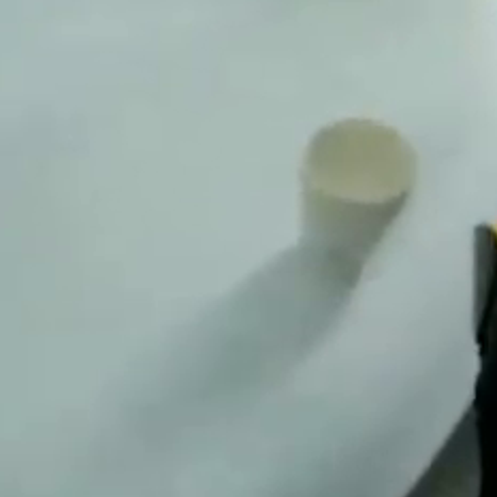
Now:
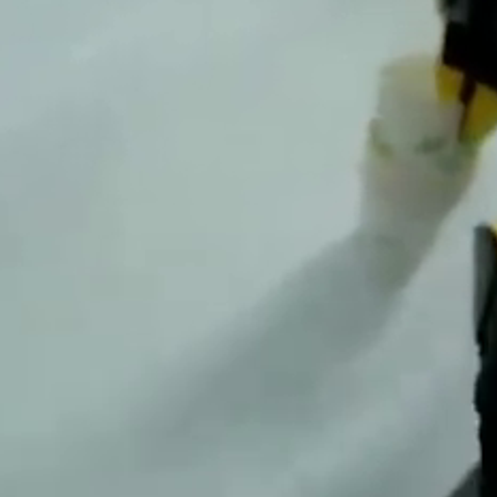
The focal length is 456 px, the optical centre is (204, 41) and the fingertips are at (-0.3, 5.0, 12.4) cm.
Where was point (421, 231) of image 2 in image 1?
[376, 225]
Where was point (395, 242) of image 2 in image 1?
[352, 236]
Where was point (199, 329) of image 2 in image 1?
[167, 330]
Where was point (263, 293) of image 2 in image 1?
[226, 292]
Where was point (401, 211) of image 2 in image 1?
[356, 209]
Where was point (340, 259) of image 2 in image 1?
[302, 254]
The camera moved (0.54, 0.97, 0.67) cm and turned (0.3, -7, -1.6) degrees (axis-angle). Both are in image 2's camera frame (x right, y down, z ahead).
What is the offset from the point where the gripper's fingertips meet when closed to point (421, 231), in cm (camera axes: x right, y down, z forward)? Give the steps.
Match in image 1: (376, 225)
Lens distortion: too large to triangulate
Depth ≈ 24.5 cm
Right of the camera ≈ 13.6 cm
Down from the camera ≈ 11.9 cm
From the fingertips = (right, down, depth) - fingertips = (13.6, 11.9, 24.5) - (-0.3, 5.0, 12.4) = (13.9, 6.9, 12.1) cm
If I closed now, would that point be between the fingertips? no
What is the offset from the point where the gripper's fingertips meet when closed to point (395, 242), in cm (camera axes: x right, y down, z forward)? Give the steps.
Match in image 1: (352, 236)
Lens distortion: too large to triangulate
Depth ≈ 26.3 cm
Right of the camera ≈ 12.7 cm
Down from the camera ≈ 13.4 cm
From the fingertips = (right, down, depth) - fingertips = (12.7, 13.4, 26.3) - (-0.3, 5.0, 12.4) = (13.0, 8.4, 13.9) cm
If I closed now, would that point be between the fingertips? no
